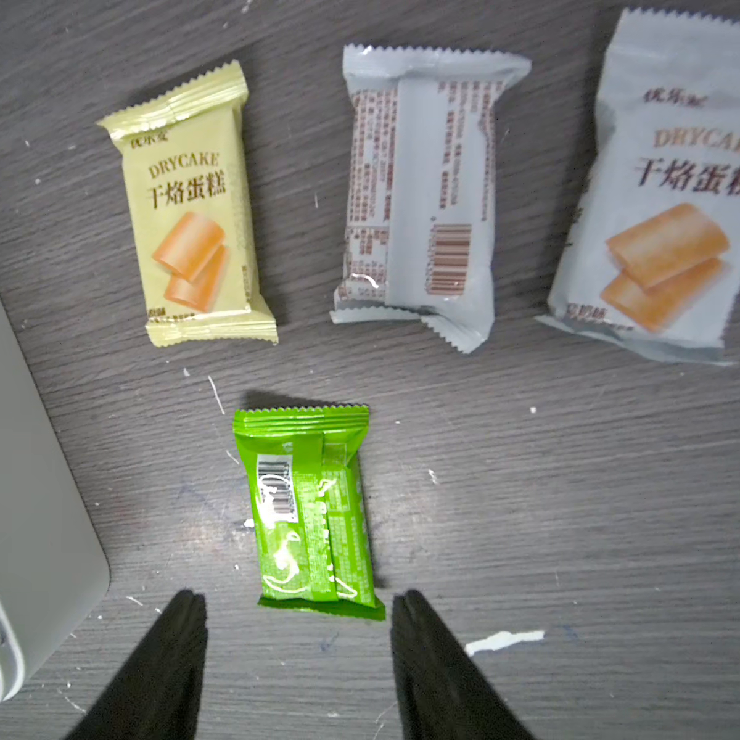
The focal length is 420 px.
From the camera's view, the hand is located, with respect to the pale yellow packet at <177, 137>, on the right.
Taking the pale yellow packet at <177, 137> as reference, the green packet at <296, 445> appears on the right side in the photo.
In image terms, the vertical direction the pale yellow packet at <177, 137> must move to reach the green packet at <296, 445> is down.
